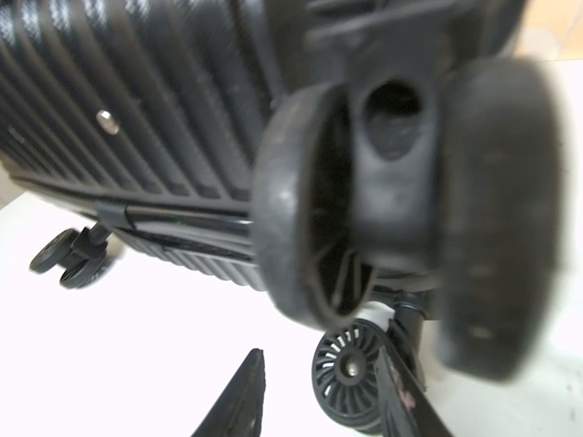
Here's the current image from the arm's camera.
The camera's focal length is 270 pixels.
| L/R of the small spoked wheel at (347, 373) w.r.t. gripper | right |
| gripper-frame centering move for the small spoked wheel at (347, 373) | right 2 cm, down 6 cm |
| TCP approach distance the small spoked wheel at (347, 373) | 4 cm |
